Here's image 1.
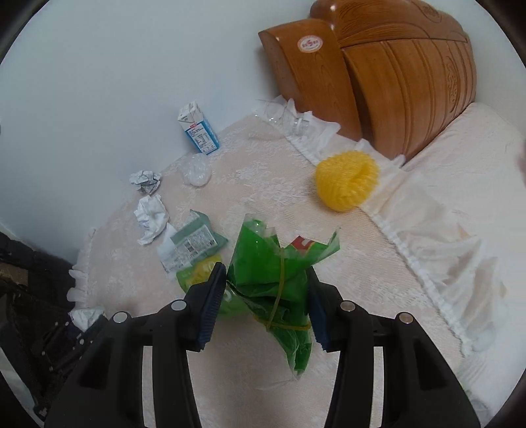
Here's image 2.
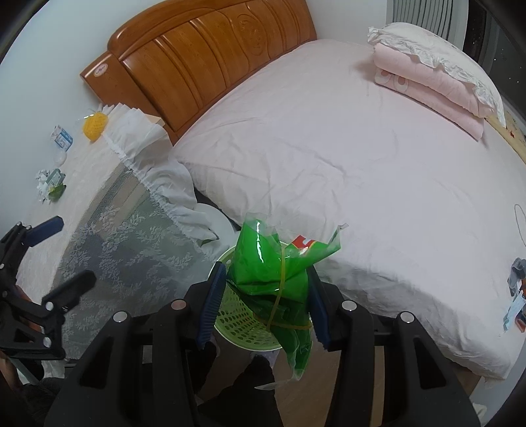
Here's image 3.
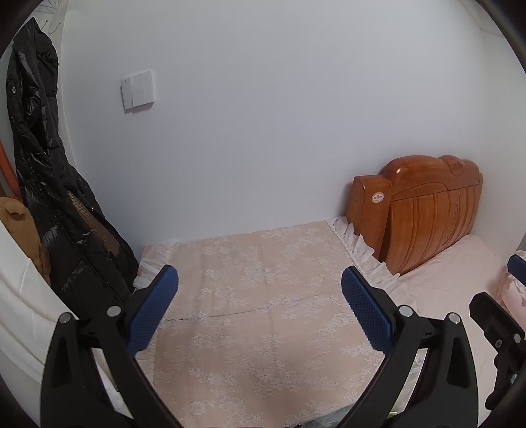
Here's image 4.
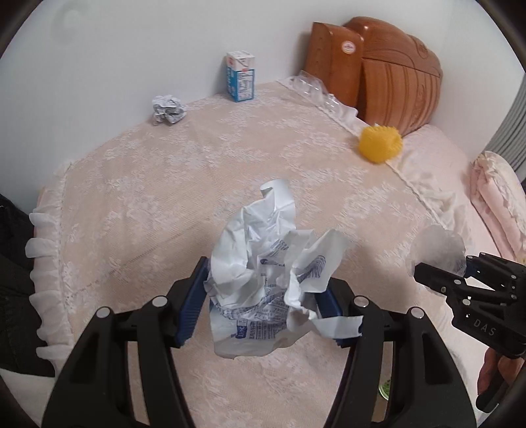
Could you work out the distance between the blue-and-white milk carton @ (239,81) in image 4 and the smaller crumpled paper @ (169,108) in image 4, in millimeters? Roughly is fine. around 149 mm
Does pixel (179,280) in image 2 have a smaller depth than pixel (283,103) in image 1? nope
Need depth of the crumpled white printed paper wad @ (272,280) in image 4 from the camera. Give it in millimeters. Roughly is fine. around 97 mm
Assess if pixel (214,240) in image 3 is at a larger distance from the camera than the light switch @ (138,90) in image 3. yep
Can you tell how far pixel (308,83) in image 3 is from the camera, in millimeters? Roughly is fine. around 457 mm
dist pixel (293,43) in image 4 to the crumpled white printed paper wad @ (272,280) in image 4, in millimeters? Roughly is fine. around 543 mm
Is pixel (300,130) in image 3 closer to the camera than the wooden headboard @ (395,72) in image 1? nope
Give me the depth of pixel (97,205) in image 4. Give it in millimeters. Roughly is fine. around 244 mm
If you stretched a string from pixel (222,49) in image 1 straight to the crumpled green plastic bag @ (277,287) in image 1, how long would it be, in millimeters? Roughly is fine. around 438 mm
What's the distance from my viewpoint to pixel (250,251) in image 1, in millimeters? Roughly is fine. around 103 mm
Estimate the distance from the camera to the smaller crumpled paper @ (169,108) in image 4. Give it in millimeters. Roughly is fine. around 314 mm
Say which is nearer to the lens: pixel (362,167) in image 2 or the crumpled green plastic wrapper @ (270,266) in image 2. the crumpled green plastic wrapper @ (270,266) in image 2
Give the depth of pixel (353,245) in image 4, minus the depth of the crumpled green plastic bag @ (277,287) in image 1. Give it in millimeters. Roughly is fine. 134 mm
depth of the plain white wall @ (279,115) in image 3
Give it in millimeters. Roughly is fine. around 497 mm
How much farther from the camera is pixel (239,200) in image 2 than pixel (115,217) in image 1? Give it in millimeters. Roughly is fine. 164 mm
